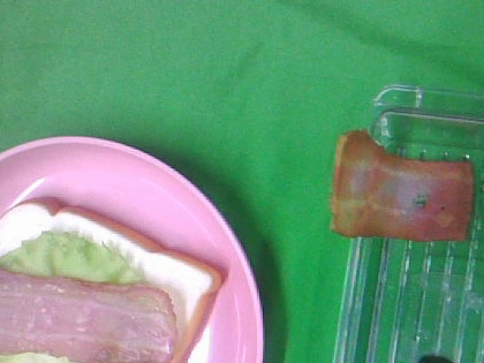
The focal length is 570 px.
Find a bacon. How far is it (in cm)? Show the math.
Pixel: (93, 323)
Edge pixels: (59, 355), (68, 278)
Size in pixels = √((68 − 59)² + (355 − 278)²) = 78 px
Real size ≈ 4.3 cm
Depth = focal length × real size ÷ size in pixels = 570 × 4.3 ÷ 78 = 31.4 cm
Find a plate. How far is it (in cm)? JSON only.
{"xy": [106, 178], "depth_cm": 33.0}
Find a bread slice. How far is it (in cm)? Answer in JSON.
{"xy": [190, 281], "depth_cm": 30.6}
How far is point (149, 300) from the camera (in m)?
0.302
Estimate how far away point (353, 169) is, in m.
0.239
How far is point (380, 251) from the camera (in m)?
0.312
